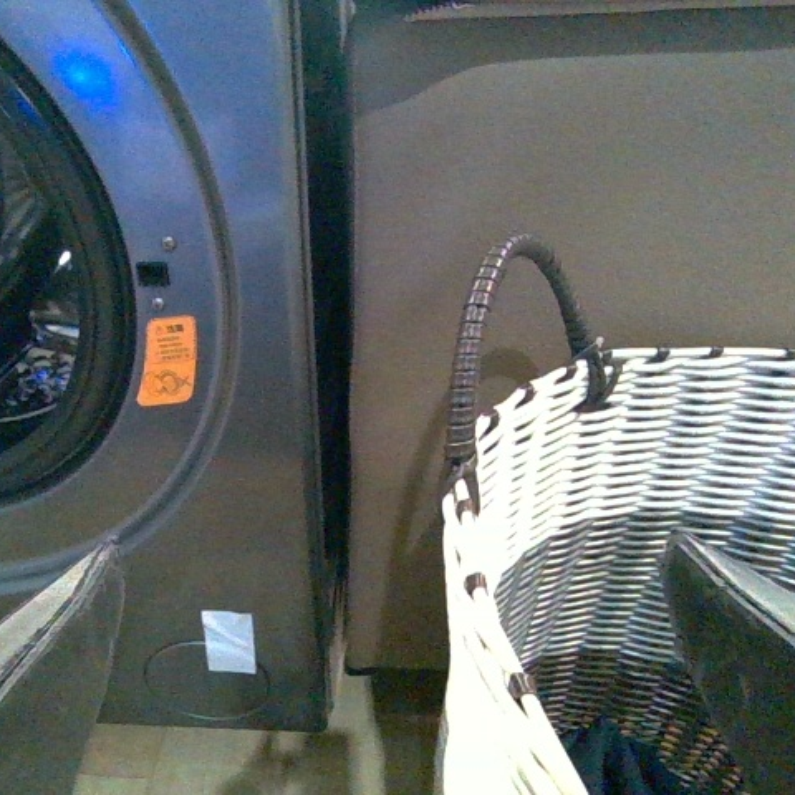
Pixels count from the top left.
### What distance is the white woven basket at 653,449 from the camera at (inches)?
~15.9 in

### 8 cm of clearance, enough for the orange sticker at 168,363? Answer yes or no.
yes

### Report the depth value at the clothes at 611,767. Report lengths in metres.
~0.477 m

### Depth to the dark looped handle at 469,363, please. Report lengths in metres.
~0.270 m

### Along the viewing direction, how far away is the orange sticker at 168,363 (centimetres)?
~41.9 cm

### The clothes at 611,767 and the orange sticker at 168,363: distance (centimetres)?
~42.9 cm

